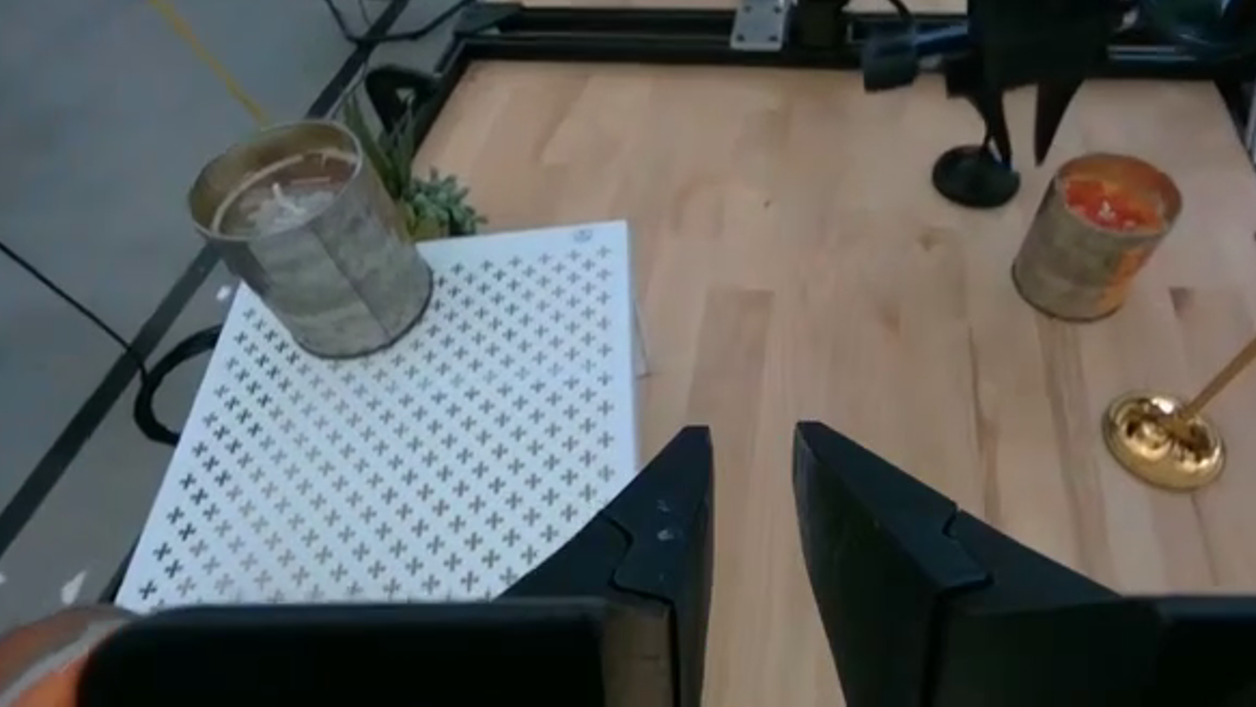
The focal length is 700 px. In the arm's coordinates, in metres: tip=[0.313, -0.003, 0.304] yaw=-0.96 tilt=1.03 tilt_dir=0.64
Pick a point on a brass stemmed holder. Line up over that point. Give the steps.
Brass stemmed holder: at (1164, 445)
Going straight down, the gripper lands: below the image
Error right in the image: about 0.269 m
Error up in the image: about 0.154 m
Image right, in the arm's axes = (cos(yaw), sin(yaw)) = (cos(-0.96), sin(-0.96)) = (0.574, -0.819)
Image up, in the arm's axes = (-sin(yaw), cos(yaw)) = (0.819, 0.574)
Move = error right * image right + error up * image up = 0.269 * (0.574, -0.819) + 0.154 * (0.819, 0.574) = (0.281, -0.132) m
Target = tip + move = (0.313, -0.003) + (0.281, -0.132) = (0.594, -0.135) m
Distance to move = sqrt(0.281^2 + (-0.132)^2) = 0.310 m
Lined up already (within 0.02 m)? 0.310 >= 0.02, so no
